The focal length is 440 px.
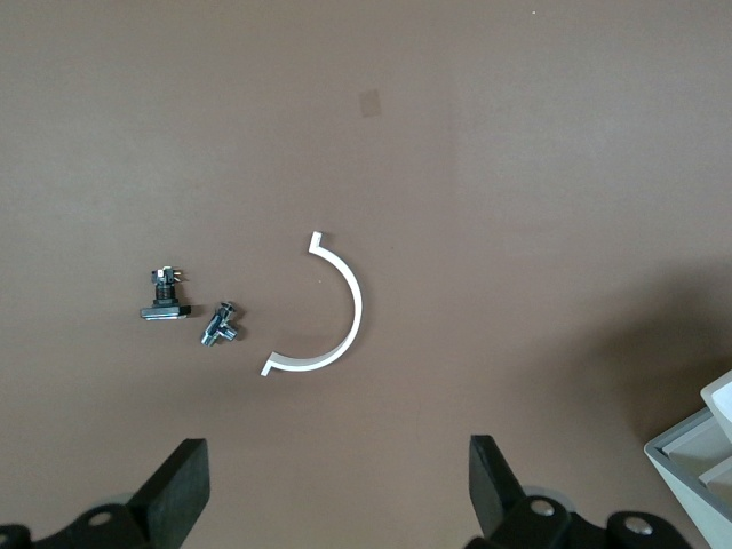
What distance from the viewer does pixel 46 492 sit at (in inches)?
24.46

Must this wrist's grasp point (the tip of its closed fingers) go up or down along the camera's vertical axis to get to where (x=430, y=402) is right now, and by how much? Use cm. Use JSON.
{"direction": "down", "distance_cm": 10.0}

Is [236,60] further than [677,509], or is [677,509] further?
[677,509]

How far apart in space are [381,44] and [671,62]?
13.33 inches

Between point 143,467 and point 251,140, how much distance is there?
46.8cm

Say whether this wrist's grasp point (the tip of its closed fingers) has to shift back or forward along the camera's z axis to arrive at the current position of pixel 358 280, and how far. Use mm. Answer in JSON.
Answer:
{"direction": "forward", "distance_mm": 397}

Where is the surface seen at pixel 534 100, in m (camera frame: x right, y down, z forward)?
(0.195, -0.212, 0.521)

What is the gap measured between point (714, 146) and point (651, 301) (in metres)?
0.196

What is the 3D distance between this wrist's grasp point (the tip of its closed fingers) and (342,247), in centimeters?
40.4

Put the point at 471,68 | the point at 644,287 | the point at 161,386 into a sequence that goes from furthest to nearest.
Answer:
the point at 161,386 → the point at 644,287 → the point at 471,68

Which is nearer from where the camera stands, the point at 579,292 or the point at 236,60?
the point at 236,60

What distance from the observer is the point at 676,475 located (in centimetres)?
52.1

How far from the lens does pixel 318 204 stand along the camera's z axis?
54.7 cm

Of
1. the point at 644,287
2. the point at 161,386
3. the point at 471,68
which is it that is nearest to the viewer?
the point at 471,68

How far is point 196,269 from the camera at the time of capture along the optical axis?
1.846 ft

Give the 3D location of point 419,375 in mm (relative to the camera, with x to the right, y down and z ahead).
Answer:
(65, 126, 579)

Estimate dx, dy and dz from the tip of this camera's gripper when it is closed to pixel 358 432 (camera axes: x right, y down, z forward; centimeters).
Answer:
(-0.4, 14.4, 43.0)

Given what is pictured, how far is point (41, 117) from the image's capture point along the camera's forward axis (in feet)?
1.763

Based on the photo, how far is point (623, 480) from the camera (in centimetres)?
59.5

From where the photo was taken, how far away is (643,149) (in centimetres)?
52.7

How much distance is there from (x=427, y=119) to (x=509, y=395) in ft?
1.199

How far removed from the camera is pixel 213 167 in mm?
542

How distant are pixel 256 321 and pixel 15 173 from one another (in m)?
0.352

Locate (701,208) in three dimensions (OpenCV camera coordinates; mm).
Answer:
(405, -86, 536)

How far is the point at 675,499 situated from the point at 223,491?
618 millimetres

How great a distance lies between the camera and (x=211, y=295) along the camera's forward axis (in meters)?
0.568

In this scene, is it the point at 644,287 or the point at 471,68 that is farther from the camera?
the point at 644,287
